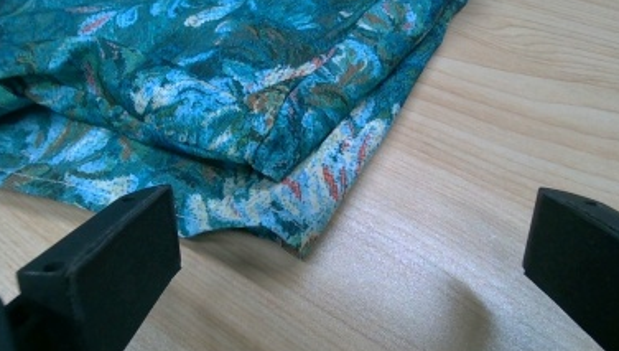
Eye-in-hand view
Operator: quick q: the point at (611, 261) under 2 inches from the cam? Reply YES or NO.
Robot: NO.
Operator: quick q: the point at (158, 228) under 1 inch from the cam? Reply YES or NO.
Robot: NO.
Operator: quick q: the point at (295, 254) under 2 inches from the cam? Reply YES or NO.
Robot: NO.
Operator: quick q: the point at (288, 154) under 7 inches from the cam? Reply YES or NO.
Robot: YES.
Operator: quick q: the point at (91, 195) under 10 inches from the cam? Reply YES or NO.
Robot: YES.
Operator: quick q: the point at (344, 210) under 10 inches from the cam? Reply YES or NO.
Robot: YES.
